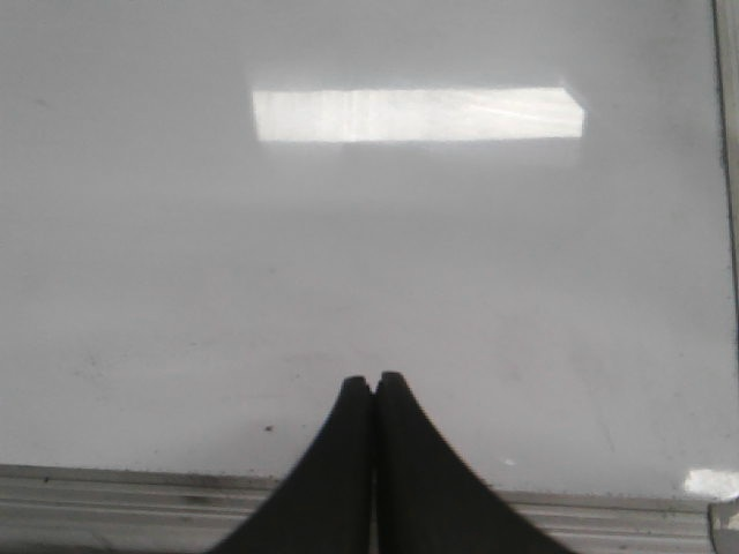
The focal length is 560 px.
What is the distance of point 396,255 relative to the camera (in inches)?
6.63

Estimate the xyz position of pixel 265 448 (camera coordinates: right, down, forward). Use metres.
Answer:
(-0.030, 0.050, 0.154)

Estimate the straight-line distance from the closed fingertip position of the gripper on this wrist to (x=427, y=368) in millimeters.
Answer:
47

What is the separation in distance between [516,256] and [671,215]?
46mm

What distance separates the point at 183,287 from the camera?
16.6cm

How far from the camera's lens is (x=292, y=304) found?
0.166 metres

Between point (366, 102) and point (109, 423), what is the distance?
0.119m

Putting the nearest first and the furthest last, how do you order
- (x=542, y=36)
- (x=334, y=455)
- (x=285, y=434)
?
(x=334, y=455) → (x=285, y=434) → (x=542, y=36)

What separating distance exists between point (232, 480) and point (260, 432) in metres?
0.014

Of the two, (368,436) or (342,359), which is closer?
(368,436)

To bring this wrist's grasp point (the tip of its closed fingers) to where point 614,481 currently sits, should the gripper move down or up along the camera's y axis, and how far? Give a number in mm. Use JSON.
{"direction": "down", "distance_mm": 25}

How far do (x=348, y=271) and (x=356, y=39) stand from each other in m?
0.074

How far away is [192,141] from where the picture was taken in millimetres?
173

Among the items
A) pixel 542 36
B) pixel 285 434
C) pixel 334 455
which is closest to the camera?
pixel 334 455

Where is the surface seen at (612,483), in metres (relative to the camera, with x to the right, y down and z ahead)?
(0.062, 0.057, 0.149)

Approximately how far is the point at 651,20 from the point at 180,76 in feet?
0.481

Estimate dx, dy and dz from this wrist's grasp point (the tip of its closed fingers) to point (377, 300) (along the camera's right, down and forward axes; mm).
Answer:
(0, -21, 49)

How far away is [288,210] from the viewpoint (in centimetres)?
17.0

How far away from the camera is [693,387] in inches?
6.21

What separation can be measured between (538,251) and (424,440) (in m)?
0.097

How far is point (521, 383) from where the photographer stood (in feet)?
0.525

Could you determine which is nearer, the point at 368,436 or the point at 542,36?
the point at 368,436

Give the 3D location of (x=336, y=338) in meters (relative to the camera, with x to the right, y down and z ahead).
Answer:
(-0.011, 0.021, 0.164)

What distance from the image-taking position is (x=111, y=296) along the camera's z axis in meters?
0.165

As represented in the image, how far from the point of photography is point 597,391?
0.159 metres

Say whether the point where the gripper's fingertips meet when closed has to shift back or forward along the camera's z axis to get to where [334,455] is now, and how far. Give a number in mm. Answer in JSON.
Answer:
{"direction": "back", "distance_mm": 34}

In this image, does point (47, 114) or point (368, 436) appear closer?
point (368, 436)
